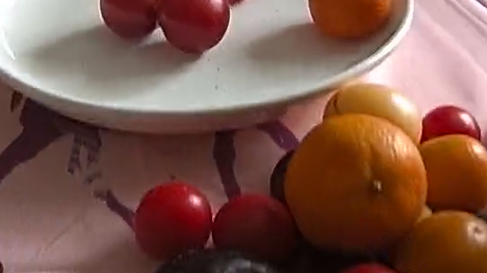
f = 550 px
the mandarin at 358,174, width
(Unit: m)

0.046 m

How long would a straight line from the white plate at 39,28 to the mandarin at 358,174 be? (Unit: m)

0.231 m

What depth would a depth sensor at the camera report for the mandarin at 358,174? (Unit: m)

0.165 m

